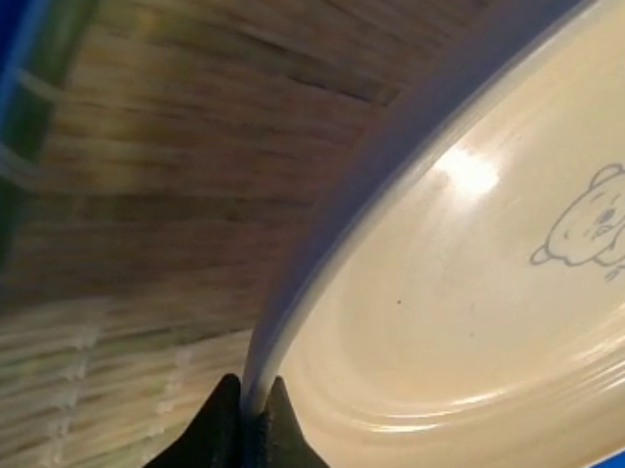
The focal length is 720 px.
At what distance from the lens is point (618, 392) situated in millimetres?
223

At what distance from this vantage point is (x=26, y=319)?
0.439 ft

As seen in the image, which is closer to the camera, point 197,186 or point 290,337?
point 290,337

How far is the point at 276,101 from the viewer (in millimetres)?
160

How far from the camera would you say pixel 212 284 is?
0.574ft

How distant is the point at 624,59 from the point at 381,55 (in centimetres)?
6.8

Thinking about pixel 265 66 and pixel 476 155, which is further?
pixel 265 66

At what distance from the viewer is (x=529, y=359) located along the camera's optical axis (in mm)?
207

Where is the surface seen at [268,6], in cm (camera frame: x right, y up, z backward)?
(-0.9, 4.4, -14.5)

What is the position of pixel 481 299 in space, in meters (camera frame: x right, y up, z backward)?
(0.040, -0.016, -0.172)

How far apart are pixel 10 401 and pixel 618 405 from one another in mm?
180

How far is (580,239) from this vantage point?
0.17 meters

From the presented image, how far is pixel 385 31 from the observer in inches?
6.95

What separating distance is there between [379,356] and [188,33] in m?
0.08

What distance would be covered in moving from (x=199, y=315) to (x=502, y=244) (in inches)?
2.91

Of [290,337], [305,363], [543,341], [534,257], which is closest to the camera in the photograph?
[290,337]

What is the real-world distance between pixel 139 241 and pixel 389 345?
2.42 inches

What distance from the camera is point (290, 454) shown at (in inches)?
3.77

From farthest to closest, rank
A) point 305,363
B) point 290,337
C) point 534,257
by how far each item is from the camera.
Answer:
1. point 534,257
2. point 305,363
3. point 290,337

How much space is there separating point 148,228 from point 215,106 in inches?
1.13

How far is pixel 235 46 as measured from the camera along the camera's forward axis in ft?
0.47

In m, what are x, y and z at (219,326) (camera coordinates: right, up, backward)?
(-0.024, -0.024, -0.185)
